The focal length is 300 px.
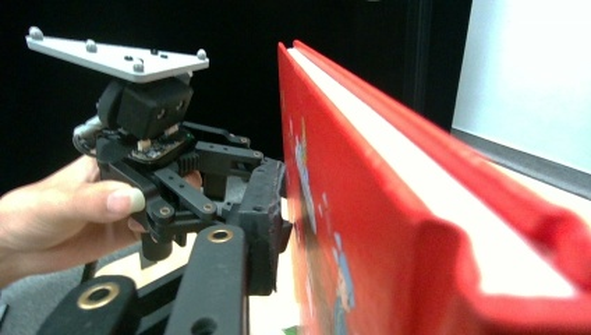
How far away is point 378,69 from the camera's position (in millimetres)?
1563

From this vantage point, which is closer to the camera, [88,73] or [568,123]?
[88,73]

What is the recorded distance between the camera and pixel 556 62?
120.0 cm

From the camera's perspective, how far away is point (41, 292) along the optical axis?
1103mm

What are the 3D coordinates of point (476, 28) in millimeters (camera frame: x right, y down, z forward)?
(871, -665, 1440)

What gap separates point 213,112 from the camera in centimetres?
129.1

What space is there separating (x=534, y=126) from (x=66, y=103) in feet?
6.165

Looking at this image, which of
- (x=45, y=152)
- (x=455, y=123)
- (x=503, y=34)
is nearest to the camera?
(x=45, y=152)

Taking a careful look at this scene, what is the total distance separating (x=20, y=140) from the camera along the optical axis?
38.95 inches

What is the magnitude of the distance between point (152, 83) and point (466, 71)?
1.741 m

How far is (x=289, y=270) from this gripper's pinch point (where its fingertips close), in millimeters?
269

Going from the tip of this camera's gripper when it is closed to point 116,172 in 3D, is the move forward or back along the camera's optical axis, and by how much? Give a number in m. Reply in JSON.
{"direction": "forward", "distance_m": 0.061}

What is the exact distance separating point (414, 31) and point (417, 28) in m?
0.016

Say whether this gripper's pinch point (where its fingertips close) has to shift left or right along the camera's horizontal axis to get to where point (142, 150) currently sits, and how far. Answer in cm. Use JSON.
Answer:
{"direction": "left", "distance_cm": 10.2}

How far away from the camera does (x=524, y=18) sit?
124.8 centimetres

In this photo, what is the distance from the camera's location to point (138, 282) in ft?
1.205

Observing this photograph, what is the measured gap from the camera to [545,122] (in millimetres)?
1302

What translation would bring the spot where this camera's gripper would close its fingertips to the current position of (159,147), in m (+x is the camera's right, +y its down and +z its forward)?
(-0.094, -0.019, 0.078)

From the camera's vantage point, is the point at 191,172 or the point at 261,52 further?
the point at 261,52

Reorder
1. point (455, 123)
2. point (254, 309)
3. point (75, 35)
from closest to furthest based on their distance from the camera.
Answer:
point (254, 309) → point (75, 35) → point (455, 123)

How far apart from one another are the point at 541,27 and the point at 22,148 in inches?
77.84

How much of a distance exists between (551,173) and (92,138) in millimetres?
1716

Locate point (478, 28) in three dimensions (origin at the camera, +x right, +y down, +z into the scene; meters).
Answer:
(0.876, -0.659, 1.427)

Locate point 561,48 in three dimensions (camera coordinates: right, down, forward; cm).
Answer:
(104.0, -46.5, 117.4)

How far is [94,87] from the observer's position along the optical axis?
1021 millimetres

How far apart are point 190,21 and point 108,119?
108.2 cm
